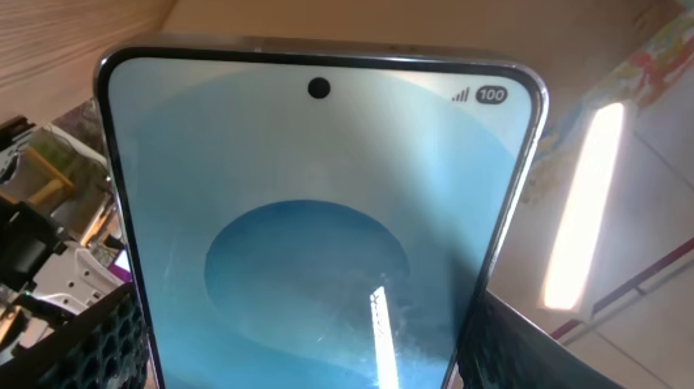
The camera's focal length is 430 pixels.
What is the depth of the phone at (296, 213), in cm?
8.0
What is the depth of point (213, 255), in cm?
8.3
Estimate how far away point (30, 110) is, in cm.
58.3
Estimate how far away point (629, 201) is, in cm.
265.2
